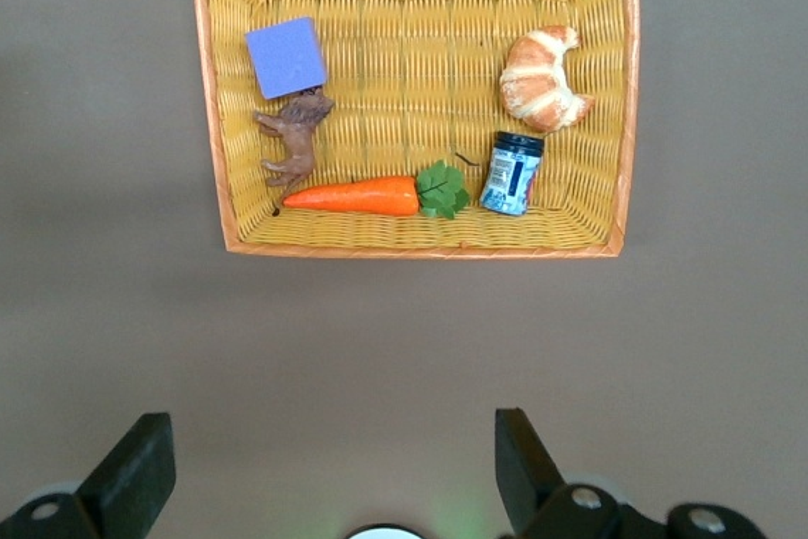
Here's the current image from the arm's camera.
Set the gripper width for the purple foam block at 285,50: how wide is it, in cm? ~6.1 cm.
What is the distance between the purple foam block at 285,50 and the yellow basket at 420,21, measured point to point, in cm? ~14.4 cm.
